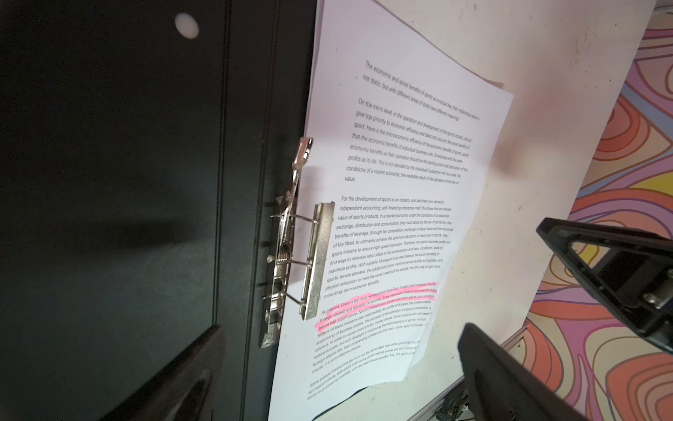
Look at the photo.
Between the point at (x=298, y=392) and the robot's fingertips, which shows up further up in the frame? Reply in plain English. In the frame, the robot's fingertips appear further up.
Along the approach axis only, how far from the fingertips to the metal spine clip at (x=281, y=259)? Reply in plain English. It's 0.051 m.
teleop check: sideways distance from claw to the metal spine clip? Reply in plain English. 0.032 m left or so.
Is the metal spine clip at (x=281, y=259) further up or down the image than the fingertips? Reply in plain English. The metal spine clip at (x=281, y=259) is further up in the image.
